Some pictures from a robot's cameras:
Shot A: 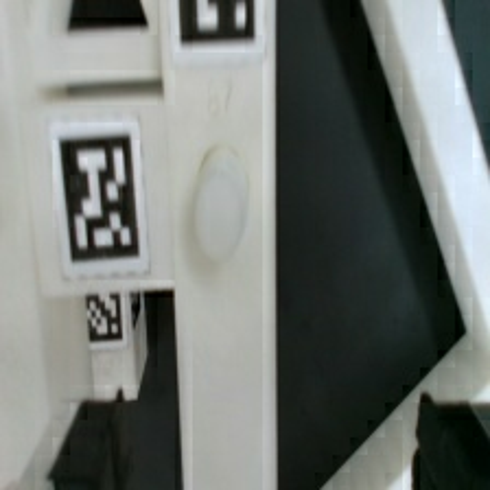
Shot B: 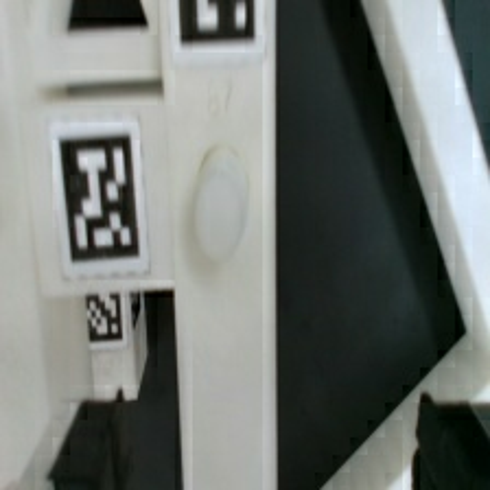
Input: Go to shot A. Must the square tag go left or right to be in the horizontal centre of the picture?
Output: Right.
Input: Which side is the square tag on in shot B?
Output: Left.
